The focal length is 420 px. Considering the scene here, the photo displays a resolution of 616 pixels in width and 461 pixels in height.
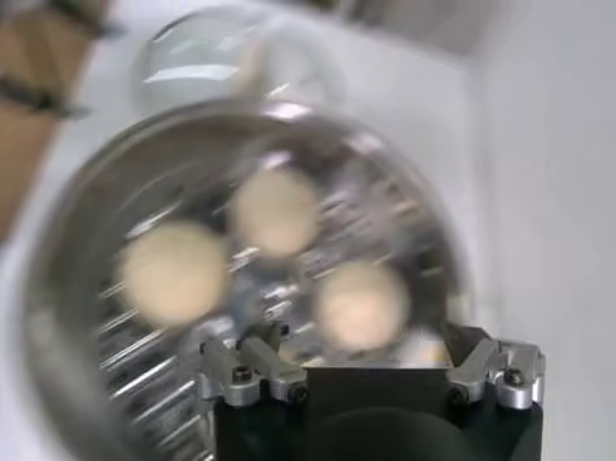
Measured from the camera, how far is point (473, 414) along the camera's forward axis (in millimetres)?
136

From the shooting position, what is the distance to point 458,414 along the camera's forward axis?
136mm

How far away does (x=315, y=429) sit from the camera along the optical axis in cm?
13.0

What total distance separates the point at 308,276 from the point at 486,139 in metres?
0.466

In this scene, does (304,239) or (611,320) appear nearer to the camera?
(304,239)

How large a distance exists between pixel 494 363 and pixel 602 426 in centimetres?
33.3

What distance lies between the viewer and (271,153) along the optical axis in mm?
377

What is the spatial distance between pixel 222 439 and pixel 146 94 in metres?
0.550

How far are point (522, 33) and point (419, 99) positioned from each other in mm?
200

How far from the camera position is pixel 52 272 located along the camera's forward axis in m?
0.280

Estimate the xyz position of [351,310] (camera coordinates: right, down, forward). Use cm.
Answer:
(3.4, 6.1, 31.5)

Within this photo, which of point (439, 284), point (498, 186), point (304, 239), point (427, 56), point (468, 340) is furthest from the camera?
point (427, 56)

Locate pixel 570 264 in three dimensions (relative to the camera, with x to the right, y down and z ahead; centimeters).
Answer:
(31.0, 4.1, 46.3)

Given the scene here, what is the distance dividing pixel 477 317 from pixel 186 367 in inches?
15.11

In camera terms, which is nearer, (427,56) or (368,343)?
(368,343)

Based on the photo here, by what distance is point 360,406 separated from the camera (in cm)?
14.1

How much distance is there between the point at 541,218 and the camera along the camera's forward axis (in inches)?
20.76

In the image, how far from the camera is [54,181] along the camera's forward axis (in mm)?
515

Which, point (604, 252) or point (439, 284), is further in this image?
point (604, 252)

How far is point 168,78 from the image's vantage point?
60.0 cm

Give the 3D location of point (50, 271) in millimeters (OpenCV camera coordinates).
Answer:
(-163, 26, 279)

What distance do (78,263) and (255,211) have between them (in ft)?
0.427

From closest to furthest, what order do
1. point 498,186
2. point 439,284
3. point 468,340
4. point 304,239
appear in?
point 468,340
point 439,284
point 304,239
point 498,186
